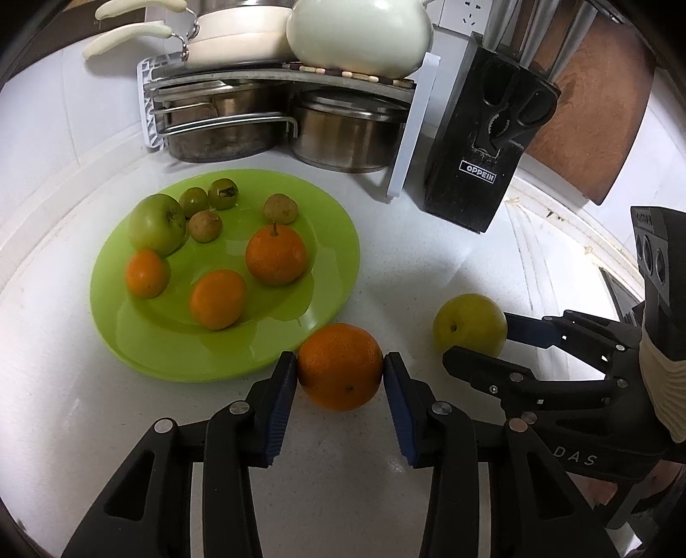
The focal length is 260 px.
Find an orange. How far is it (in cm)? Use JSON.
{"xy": [341, 359], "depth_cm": 11.4}
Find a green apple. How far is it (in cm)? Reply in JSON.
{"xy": [158, 219], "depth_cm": 15.2}
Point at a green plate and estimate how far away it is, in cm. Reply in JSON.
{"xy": [155, 336], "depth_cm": 13.3}
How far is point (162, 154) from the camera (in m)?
0.310
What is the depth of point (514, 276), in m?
0.242
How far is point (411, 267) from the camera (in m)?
0.222
